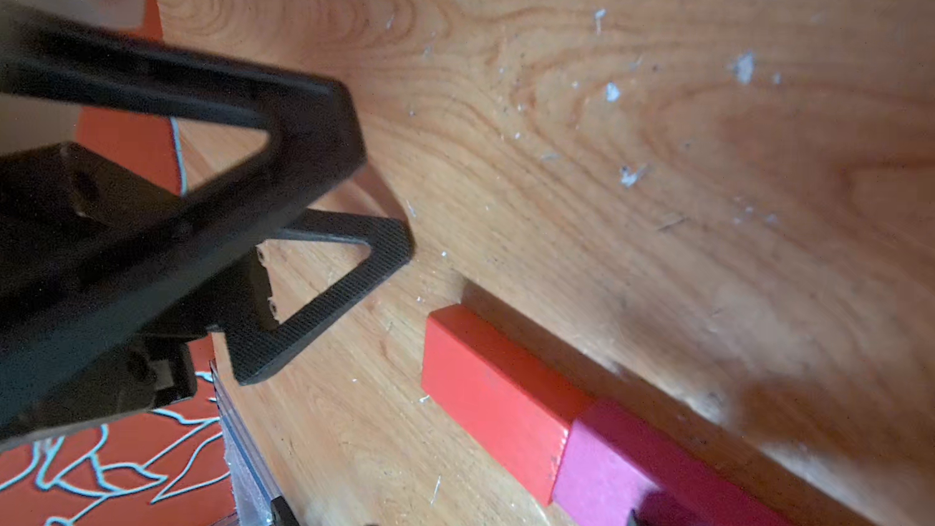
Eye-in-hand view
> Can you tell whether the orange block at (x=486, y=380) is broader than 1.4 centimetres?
Yes.
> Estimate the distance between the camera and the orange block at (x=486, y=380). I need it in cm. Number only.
12.7
